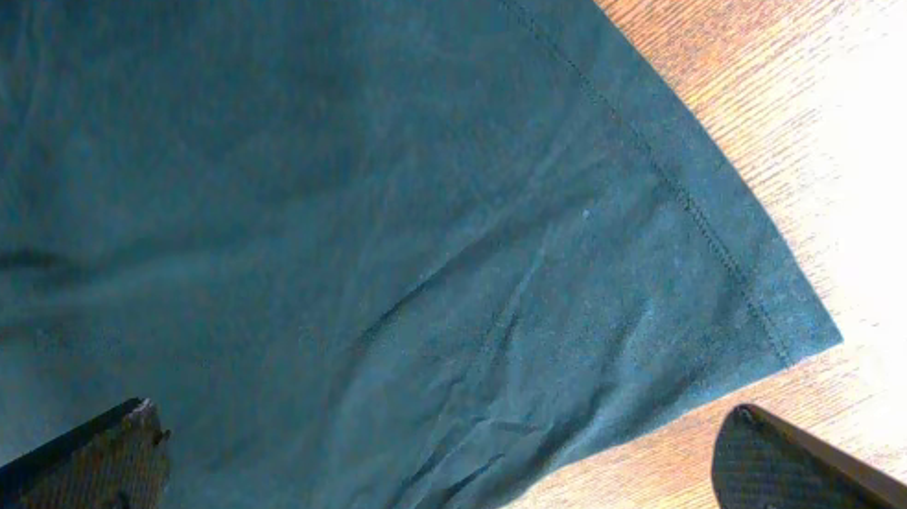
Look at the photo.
What is the forward (approach-axis) distance from the jaw tips to the black garment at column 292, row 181?
A) 209 mm B) 1574 mm C) 410 mm D) 803 mm
-> A
Should you shift left or right to be lined up with the black garment?
A) left B) right
-> A
